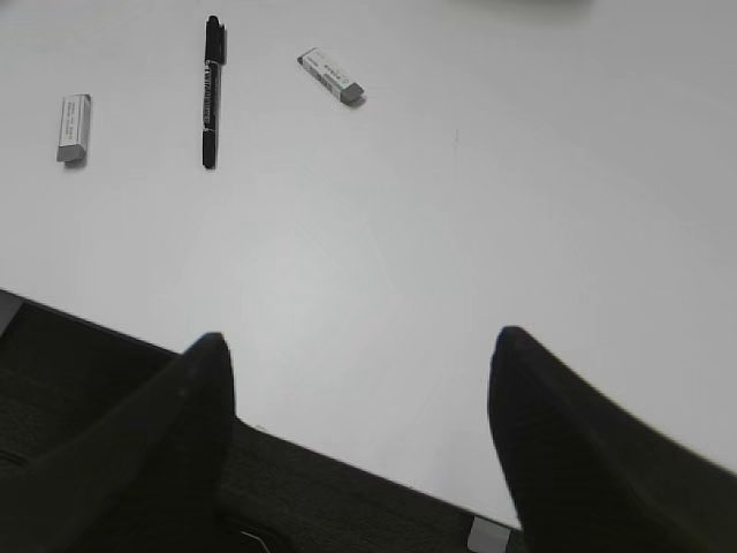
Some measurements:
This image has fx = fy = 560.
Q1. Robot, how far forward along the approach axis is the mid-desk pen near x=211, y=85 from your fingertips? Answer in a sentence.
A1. It's 0.337 m.

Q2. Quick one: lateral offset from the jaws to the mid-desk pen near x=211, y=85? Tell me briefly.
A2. Looks like 0.107 m to the left.

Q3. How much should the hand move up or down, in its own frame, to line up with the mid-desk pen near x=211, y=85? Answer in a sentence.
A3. It's 0.014 m up.

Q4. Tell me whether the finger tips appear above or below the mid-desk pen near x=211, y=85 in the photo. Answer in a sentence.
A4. In the photo, the finger tips are below the mid-desk pen near x=211, y=85.

